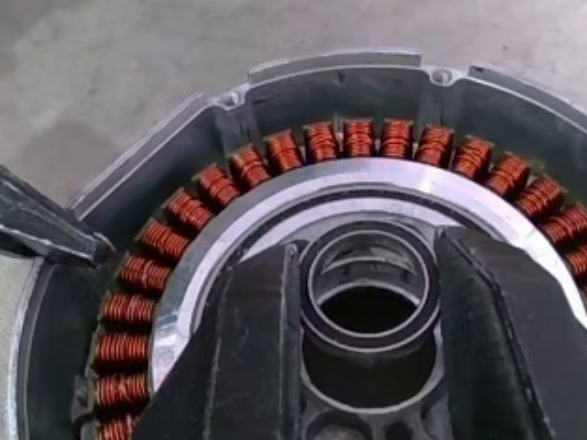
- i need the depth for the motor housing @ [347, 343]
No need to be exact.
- 4 inches
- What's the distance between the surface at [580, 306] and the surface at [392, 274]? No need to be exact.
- 1 inch
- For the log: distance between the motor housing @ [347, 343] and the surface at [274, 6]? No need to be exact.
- 4 inches
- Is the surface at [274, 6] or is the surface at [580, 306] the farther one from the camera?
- The surface at [274, 6]
